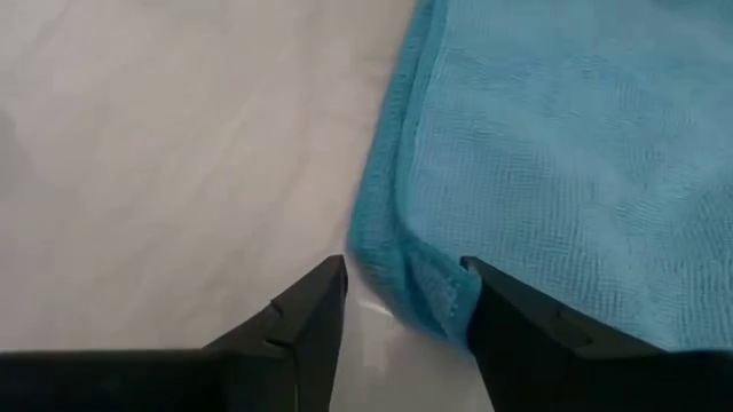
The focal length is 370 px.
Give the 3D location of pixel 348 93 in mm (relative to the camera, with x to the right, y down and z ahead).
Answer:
(-8, -44, 142)

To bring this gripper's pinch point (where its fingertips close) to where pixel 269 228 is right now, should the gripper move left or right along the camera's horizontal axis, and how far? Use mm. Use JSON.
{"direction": "left", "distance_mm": 43}

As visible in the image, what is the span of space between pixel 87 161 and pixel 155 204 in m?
0.027

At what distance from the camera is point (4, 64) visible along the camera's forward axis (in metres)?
0.125

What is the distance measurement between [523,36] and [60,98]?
0.588ft

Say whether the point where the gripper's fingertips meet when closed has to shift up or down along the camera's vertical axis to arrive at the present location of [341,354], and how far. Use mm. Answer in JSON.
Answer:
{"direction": "down", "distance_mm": 26}

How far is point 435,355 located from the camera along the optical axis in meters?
0.114

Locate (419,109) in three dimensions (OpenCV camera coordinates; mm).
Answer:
(19, -37, 140)

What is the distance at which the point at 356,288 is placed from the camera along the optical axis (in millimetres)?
118

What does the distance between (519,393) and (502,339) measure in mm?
11

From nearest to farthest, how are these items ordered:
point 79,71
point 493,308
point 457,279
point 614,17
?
point 493,308, point 457,279, point 79,71, point 614,17

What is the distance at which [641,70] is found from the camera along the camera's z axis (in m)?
0.158

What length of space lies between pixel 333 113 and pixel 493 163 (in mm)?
62

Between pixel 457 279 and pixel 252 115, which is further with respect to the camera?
pixel 252 115

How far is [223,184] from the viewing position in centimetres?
12.3

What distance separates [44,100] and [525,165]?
0.169 metres

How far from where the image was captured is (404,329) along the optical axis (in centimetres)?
11.5

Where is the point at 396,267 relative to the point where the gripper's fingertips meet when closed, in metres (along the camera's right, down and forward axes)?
(-0.002, 0.000, 0.007)

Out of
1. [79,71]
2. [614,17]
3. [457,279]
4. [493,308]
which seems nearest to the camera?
[493,308]

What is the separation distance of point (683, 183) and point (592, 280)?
61 mm

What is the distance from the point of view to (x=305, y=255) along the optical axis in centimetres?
12.0

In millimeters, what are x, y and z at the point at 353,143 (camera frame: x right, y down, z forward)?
(-6, -23, 135)

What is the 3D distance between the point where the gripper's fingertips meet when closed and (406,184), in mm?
32

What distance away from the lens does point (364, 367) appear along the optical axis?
11.0 centimetres

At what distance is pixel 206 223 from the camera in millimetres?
119

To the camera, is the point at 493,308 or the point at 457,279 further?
the point at 457,279

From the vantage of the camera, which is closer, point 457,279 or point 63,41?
point 457,279
